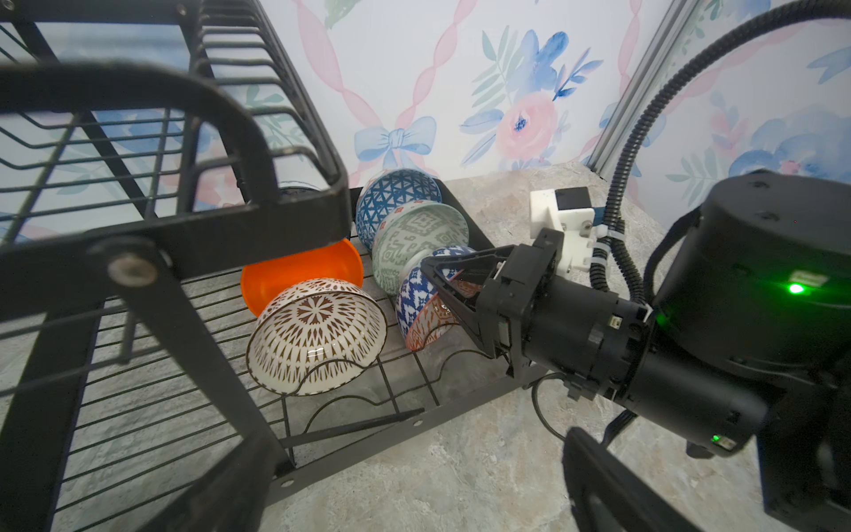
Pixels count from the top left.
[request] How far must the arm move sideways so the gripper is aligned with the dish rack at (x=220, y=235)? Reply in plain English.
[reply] Looks like 4.9 cm left.
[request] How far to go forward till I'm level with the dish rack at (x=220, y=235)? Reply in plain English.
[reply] 1.0 cm in the pointing direction.
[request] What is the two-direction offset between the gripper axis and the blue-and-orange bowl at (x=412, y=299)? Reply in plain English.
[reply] Move 0.3 cm left and 5.3 cm down.
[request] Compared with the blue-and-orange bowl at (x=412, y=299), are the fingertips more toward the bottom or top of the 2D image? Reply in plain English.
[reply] The fingertips are nearer the bottom of the 2D image than the blue-and-orange bowl at (x=412, y=299).
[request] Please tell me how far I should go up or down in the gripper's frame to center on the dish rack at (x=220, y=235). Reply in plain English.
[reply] About 6.2 cm up.
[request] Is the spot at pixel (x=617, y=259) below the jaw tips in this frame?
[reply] No.
